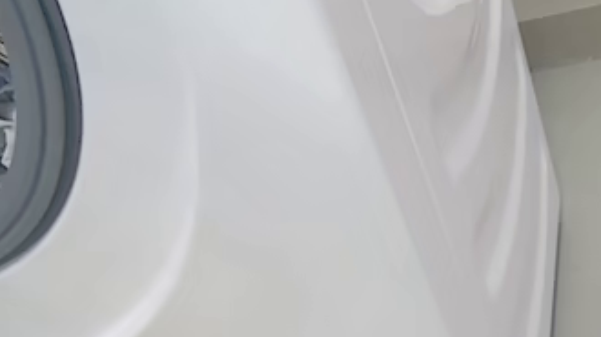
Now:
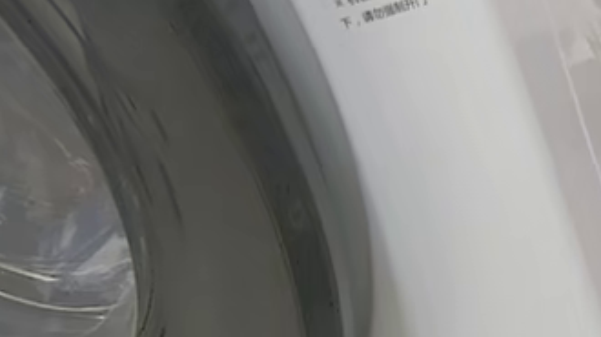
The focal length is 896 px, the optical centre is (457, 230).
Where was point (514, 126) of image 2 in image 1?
[302, 4]
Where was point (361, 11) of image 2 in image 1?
out of view
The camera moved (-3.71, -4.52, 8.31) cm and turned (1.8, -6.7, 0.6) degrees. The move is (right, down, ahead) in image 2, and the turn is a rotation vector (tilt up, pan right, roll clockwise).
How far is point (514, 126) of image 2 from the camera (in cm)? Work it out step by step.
Same point in image 1: (302, 4)
Lens distortion: small
With the camera's turn undone = (302, 4) rotated by (-1.8, 6.7, -0.6) degrees = (407, 38)
Shift in x = 407 − 514 = -107 px
Pixels from centre = 407 − 457 = -50 px
Depth = (focal length × move right − pixels from centre × move ahead) ÷ shift = (896 × (-3.71) − (-50) × 8.31) ÷ (-107) = (-3324.16 − (-415.5)) ÷ (-107) = -2908.66 ÷ (-107) = 27.2 cm
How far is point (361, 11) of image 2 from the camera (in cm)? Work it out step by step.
Same point in image 1: out of view, so can't triangulate
Depth by eye ≈ 26.0 cm
